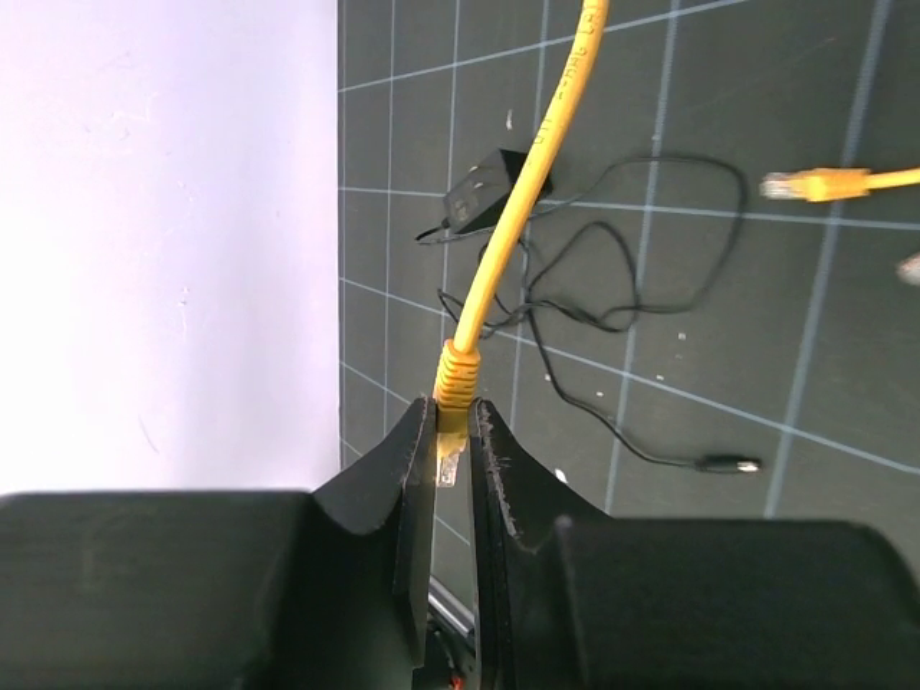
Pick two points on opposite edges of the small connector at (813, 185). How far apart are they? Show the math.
Physical span ~ 4.8 cm
Edge pixels: (761, 185), (868, 185)
Span in the image = 868 - 761 = 107 px
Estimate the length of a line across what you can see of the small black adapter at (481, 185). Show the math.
Physical span ~ 6.8 cm
Edge pixels: (459, 234), (498, 150)
Span in the image = sqrt((498 - 459)**2 + (234 - 150)**2) = 93 px
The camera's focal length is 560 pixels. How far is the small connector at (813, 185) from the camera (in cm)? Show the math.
Depth = focal length * physical span / span in the image = 560 * 4.8 / 107 = 25.1 cm
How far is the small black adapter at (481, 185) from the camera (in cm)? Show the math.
Depth = focal length * physical span / span in the image = 560 * 6.8 / 93 = 40.9 cm
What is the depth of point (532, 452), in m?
0.46
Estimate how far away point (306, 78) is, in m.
0.66
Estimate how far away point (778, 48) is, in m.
0.28
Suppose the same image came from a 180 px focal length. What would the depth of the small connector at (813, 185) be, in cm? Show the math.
Depth = focal length * physical span / span in the image = 180 * 4.8 / 107 = 8.1 cm
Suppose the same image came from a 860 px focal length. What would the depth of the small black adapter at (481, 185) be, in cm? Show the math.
Depth = focal length * physical span / span in the image = 860 * 6.8 / 93 = 62.9 cm
